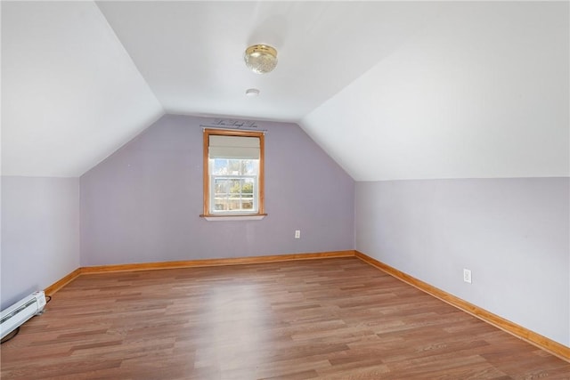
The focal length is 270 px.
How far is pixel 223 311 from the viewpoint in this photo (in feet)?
8.24

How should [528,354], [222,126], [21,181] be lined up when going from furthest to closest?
[222,126] → [21,181] → [528,354]

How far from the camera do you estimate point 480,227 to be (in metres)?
2.43

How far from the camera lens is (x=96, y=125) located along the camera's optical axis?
8.46 feet

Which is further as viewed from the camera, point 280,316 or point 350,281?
point 350,281

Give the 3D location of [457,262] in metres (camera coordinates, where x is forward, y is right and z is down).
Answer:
(2.66, 1.70, 0.71)

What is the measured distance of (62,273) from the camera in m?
3.09

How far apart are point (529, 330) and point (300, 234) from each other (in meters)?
2.76

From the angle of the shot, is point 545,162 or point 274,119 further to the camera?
point 274,119

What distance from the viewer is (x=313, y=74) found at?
2.40m

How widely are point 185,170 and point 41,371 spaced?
8.44 ft

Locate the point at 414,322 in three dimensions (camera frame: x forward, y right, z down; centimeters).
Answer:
(229, 110, 112)

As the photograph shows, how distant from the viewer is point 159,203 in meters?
3.73

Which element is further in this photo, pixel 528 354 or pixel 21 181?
pixel 21 181

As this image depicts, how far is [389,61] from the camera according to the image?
2039 millimetres

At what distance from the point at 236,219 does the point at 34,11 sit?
3.03 meters

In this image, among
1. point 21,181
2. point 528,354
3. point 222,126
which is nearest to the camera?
point 528,354

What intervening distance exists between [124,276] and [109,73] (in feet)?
8.19

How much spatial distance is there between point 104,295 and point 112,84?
6.93ft

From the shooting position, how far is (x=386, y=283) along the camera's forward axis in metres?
3.22

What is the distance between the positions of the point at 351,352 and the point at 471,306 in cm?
139

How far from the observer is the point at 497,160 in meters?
2.14

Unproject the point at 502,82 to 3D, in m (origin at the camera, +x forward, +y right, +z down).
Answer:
(1.63, 1.31, -0.65)
